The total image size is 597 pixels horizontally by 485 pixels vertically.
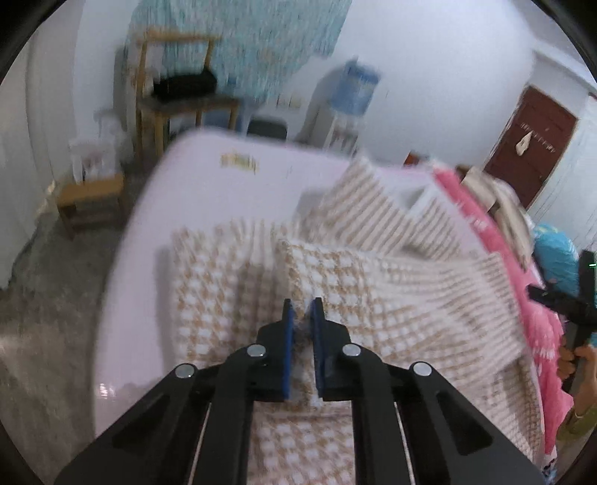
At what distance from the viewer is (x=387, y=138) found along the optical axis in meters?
1.527

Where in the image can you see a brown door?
[530, 149]

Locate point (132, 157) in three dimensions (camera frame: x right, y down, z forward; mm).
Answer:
(-931, -528, 955)

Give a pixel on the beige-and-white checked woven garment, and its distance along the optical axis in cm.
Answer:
[335,284], 15.4 cm

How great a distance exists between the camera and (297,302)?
130 millimetres

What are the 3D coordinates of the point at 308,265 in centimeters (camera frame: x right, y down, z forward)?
(0.6, 0.9, 15.3)

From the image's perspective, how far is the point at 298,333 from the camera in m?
0.116

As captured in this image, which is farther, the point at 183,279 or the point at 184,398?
the point at 183,279

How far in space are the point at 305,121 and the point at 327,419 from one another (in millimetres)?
1686

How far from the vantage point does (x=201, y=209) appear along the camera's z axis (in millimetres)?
227

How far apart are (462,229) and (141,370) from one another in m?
0.536

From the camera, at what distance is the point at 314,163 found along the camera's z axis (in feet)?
1.249

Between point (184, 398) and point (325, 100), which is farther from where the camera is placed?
point (325, 100)

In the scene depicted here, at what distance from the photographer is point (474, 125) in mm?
1475

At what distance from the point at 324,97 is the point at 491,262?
1.521 metres

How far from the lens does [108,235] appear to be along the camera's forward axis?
0.646 metres

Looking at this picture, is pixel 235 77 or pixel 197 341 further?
pixel 235 77

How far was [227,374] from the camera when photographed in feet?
0.213

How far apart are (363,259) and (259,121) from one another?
1400 mm
